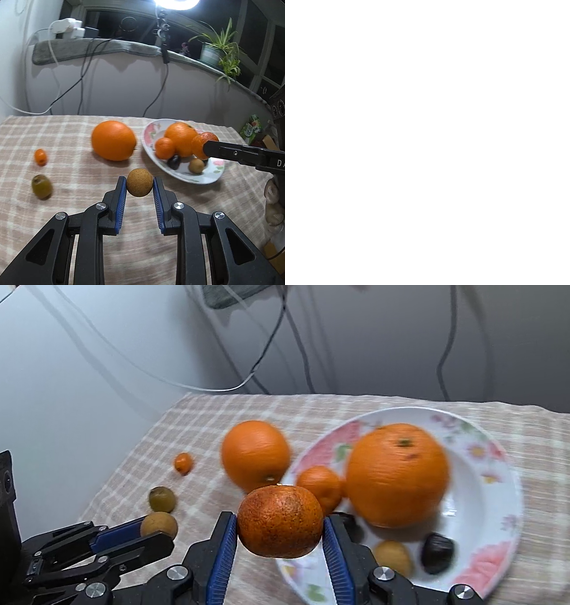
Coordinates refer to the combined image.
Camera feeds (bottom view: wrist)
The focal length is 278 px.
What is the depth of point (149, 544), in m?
0.157
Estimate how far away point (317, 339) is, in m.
0.463
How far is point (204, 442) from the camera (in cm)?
37.6
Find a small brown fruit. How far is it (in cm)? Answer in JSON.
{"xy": [394, 557], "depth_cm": 14.5}
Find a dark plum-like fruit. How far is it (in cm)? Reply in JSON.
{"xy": [437, 550], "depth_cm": 13.8}
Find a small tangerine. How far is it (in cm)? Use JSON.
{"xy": [319, 486], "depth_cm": 18.3}
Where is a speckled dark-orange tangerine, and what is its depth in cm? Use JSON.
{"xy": [280, 522], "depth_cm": 10.7}
